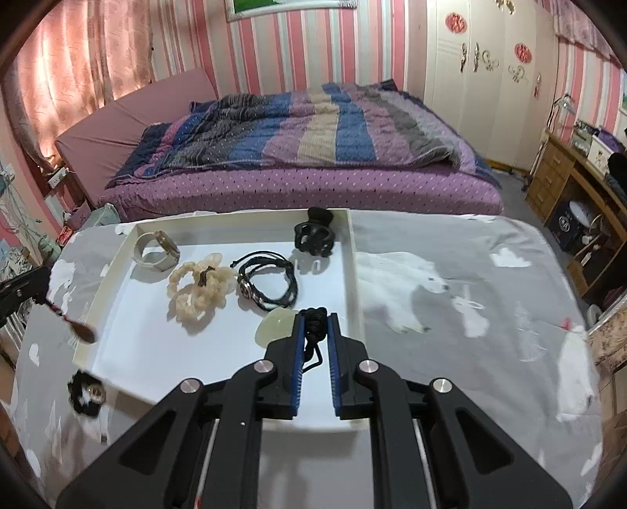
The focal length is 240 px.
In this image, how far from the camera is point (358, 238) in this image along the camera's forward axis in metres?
0.30

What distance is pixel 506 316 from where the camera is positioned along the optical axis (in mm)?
209

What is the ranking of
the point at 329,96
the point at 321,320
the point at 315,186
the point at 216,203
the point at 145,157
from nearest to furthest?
1. the point at 321,320
2. the point at 315,186
3. the point at 216,203
4. the point at 145,157
5. the point at 329,96

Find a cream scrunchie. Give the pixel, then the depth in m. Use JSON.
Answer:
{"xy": [200, 292], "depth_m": 0.243}

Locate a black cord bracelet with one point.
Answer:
(269, 286)

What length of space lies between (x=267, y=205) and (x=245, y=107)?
95.7 cm

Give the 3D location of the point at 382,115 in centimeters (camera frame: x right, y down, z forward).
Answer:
(41.4, -85.8, 124.3)

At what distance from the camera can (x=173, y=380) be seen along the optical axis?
7.46 inches

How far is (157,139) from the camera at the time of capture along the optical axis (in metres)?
1.21

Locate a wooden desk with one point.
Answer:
[572, 184]

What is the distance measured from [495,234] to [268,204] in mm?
835

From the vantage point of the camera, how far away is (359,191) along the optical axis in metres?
0.88

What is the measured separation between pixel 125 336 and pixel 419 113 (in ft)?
5.85

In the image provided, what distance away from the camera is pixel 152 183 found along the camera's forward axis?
40.02 inches

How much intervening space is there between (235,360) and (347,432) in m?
0.12

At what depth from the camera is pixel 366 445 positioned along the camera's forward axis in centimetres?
15.2

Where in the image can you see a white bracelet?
(157, 251)

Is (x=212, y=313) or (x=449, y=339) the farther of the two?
(x=212, y=313)

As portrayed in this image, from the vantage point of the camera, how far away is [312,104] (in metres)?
1.41

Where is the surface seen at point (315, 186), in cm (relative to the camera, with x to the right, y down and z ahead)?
(0.5, -26.9, 90.0)

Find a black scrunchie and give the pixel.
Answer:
(84, 394)

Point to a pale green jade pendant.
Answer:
(274, 326)

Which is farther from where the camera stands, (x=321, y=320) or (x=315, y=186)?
(x=315, y=186)
